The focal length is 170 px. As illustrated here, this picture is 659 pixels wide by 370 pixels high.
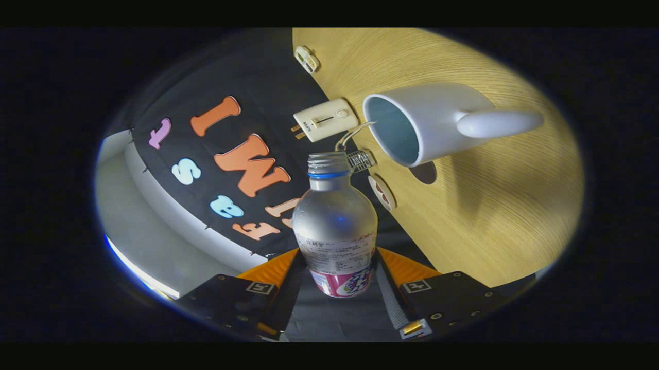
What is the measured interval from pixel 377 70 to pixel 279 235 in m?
1.372

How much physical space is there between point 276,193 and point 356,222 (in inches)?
38.44

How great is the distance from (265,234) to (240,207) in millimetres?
379

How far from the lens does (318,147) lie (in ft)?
2.814

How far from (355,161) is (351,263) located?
1.805 ft

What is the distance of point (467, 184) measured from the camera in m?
0.166

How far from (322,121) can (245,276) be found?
0.440 metres

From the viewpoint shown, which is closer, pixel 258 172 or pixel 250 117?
pixel 250 117

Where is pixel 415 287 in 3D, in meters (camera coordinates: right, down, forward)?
(0.041, 0.055, 0.064)

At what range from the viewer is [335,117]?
0.420 meters

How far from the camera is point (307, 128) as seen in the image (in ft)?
1.409

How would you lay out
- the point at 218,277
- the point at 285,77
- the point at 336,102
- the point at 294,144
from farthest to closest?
the point at 294,144 > the point at 285,77 > the point at 336,102 > the point at 218,277

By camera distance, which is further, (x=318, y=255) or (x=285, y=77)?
(x=285, y=77)

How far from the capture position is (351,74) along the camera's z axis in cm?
25.1

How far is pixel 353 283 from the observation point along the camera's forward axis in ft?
0.390

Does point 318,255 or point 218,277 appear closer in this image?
point 218,277

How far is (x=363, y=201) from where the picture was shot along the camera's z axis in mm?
110

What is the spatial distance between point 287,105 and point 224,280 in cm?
79.8

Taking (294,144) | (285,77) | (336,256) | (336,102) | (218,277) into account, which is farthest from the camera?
(294,144)

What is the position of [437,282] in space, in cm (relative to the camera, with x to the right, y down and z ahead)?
(5.5, 5.5, 6.4)

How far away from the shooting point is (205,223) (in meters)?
1.025

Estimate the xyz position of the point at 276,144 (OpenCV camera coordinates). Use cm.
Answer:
(-28.5, -27.4, 78.7)

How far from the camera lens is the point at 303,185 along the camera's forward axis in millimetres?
1013
